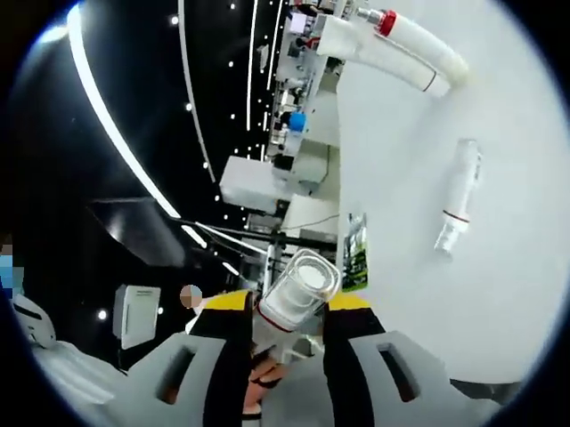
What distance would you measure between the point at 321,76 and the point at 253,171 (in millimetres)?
3268

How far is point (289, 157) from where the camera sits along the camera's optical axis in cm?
369.5

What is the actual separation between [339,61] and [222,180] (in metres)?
3.95

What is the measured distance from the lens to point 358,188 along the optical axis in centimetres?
44.7

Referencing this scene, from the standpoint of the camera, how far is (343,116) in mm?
689

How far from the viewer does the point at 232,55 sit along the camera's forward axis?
3.04 meters

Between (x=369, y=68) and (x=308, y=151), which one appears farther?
(x=308, y=151)

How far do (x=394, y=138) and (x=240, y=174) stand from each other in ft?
15.71

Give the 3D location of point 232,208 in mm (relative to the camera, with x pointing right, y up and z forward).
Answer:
(-1719, 30, 5801)

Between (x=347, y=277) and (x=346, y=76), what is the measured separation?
0.85 metres

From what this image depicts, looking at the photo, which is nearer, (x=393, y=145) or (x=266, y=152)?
(x=393, y=145)

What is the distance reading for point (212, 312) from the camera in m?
0.07

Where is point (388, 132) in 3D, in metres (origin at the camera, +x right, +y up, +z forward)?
(0.210, 0.157, 0.322)

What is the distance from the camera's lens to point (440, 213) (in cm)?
17.1

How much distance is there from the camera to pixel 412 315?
0.17m

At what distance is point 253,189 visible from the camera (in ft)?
15.41

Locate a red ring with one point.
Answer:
[456, 215]

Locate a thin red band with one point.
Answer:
[273,321]

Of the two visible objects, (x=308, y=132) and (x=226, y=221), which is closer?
(x=308, y=132)
